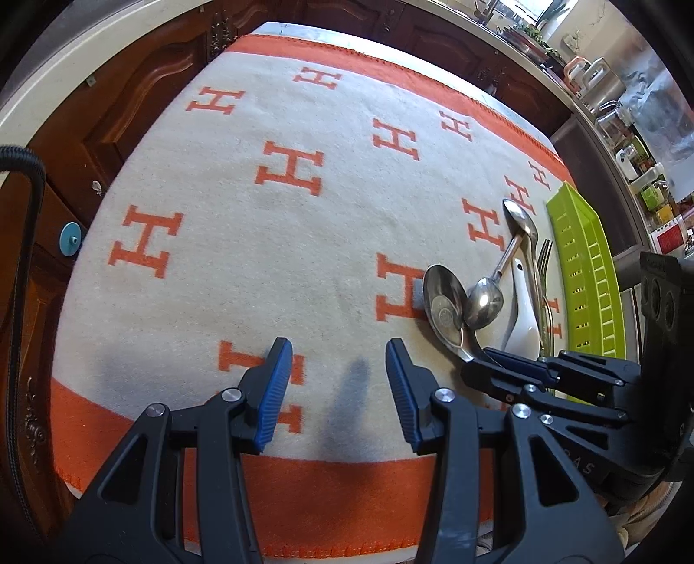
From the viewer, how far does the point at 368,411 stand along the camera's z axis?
0.14 metres

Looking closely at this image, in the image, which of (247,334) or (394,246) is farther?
(394,246)

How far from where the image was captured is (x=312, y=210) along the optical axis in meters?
0.17

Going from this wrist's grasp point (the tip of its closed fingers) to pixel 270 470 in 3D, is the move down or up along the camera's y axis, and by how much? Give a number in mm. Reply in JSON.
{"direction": "down", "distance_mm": 72}

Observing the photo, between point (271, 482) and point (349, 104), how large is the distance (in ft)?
1.03

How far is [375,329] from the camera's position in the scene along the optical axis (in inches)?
6.19

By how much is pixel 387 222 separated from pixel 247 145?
0.404 feet

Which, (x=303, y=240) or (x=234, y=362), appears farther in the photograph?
(x=303, y=240)

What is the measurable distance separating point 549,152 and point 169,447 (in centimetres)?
67.0

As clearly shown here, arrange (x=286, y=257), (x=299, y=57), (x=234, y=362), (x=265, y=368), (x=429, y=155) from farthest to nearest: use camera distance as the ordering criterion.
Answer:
1. (x=299, y=57)
2. (x=429, y=155)
3. (x=286, y=257)
4. (x=234, y=362)
5. (x=265, y=368)

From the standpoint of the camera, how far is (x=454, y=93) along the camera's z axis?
0.32 metres

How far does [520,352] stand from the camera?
0.16 metres

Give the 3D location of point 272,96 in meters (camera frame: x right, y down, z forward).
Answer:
(-0.065, -0.169, 0.210)

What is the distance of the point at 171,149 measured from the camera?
164 mm

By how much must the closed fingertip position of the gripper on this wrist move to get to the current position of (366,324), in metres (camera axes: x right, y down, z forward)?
(0.016, -0.004, 0.026)

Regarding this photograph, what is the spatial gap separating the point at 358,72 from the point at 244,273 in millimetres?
292

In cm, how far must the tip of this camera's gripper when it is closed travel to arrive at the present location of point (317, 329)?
2.2

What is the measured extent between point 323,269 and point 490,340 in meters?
0.14

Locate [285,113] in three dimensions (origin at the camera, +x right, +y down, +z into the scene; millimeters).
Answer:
(-48, -143, 205)

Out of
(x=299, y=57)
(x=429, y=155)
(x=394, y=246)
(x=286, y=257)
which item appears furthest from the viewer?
(x=299, y=57)

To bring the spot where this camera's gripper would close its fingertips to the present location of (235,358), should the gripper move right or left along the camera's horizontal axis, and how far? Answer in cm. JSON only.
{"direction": "left", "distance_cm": 5.6}

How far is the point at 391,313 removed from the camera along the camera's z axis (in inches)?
6.44

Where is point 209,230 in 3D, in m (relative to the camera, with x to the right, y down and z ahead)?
(-0.081, -0.027, 0.151)

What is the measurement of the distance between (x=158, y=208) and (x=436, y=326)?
0.20 metres

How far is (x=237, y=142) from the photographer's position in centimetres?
18.1

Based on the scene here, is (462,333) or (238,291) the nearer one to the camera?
(238,291)

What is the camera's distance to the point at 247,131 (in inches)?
7.34
